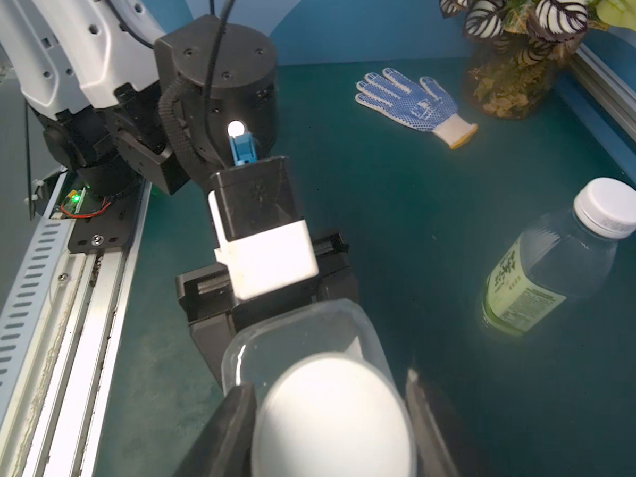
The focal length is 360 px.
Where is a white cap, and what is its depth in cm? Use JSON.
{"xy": [610, 208], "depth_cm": 25.6}
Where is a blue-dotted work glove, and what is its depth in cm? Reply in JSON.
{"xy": [423, 107], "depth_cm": 64.3}
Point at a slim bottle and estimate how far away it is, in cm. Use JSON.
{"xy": [553, 268], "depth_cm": 29.6}
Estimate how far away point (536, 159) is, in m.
0.578
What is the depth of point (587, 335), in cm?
40.5
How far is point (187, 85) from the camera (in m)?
0.211
